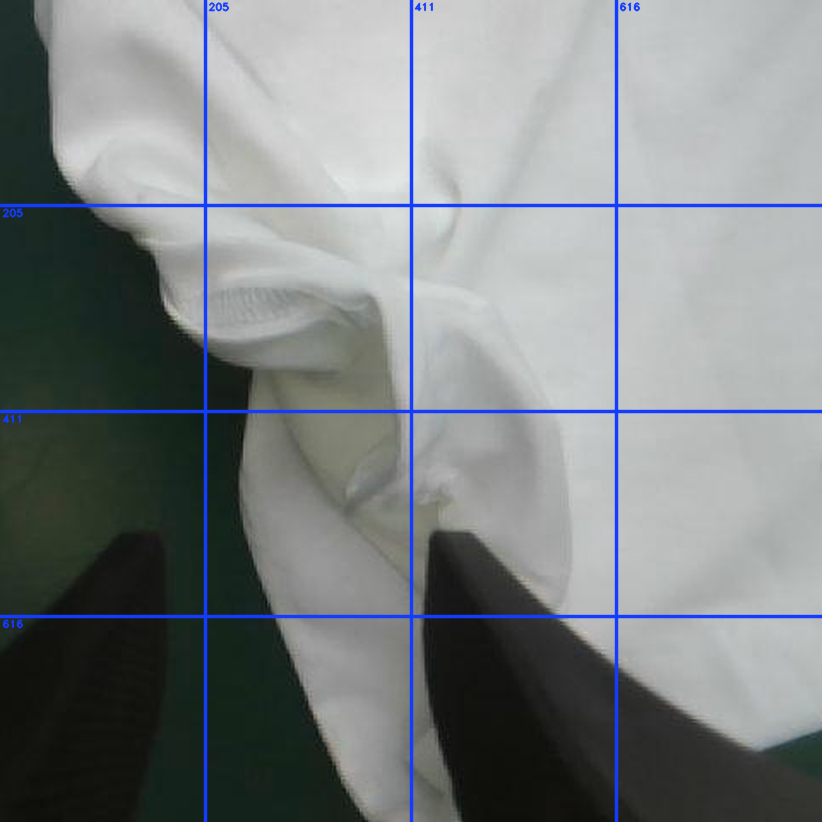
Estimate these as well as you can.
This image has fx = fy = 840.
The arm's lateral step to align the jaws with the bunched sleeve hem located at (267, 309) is 0.6 cm to the left.
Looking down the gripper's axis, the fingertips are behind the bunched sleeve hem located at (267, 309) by 4.6 cm.
